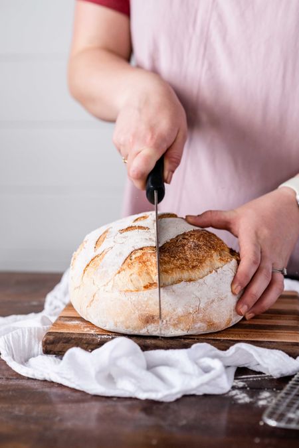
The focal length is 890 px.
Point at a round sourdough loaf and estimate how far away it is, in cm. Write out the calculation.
Location: (135, 278)
Endpoints: (71, 270), (229, 283)
Span in pixels = √((229 - 71)² + (283 - 270)²) = 159 px
True span ≈ 21.6 cm
Distance from the camera = focal length × true span / span in pixels = 890 × 21.6 / 159 = 120.9 cm
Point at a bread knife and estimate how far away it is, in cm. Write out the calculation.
Location: (155, 200)
Endpoints: (157, 161), (159, 335)
Span in pixels = √((159 - 157)² + (335 - 161)²) = 174 px
True span ≈ 23.4 cm
Distance from the camera = focal length × true span / span in pixels = 890 × 23.4 / 174 = 119.7 cm
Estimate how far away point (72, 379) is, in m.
1.093
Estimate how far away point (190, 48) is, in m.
1.494
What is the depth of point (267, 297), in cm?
124.9
